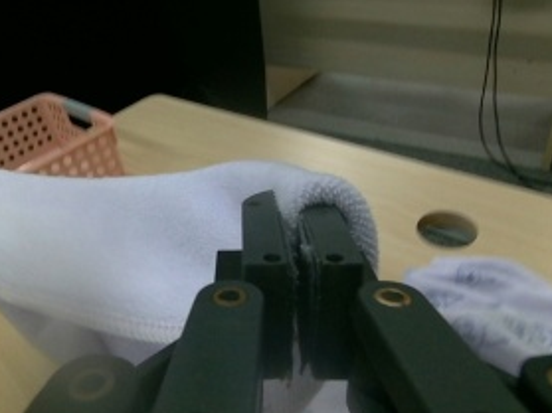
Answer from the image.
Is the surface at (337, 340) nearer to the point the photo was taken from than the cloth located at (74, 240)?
yes
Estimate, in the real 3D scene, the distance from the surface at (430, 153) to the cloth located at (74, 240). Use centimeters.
156.1 cm
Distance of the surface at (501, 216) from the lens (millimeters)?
393 mm
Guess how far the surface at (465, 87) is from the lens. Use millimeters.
1436 mm
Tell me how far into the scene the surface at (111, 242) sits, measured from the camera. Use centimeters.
15.7 cm
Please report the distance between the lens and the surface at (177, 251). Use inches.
5.7 in
